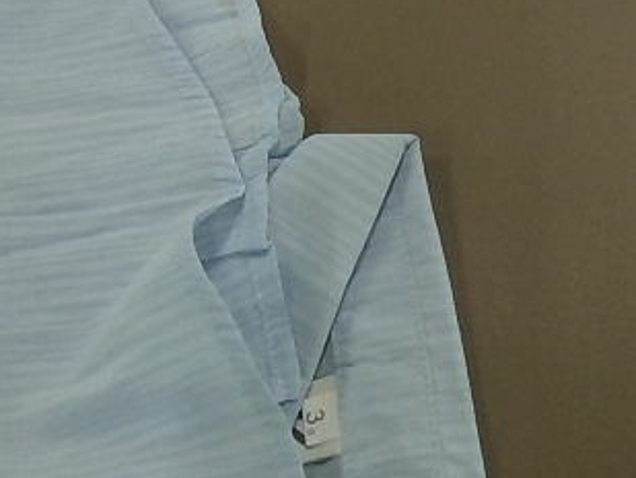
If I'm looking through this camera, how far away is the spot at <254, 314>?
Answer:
12.5 in or so.
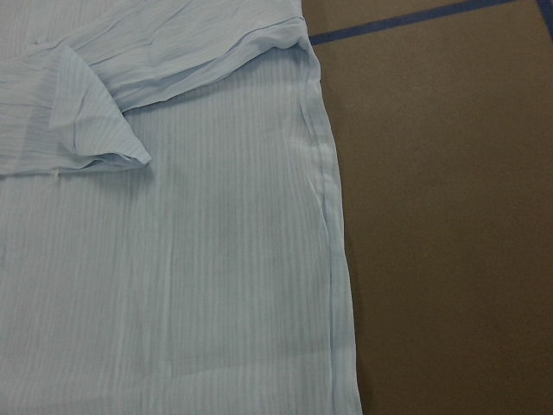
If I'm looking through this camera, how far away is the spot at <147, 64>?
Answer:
14.1 in or so.
